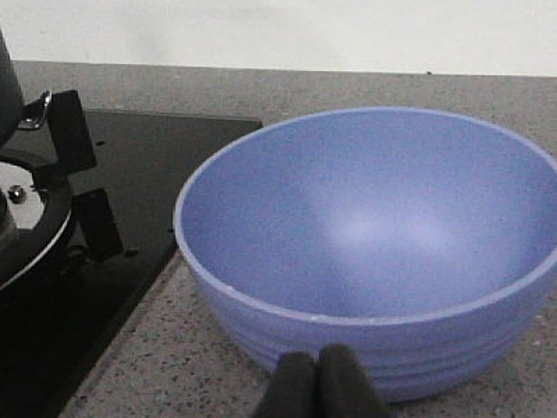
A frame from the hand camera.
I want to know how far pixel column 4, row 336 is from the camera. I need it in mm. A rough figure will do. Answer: 315
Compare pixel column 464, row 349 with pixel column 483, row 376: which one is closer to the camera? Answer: pixel column 464, row 349
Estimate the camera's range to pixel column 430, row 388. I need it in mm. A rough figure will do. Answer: 221
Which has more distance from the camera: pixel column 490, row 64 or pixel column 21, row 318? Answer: pixel column 490, row 64
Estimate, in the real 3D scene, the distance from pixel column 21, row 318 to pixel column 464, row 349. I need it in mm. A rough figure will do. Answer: 212
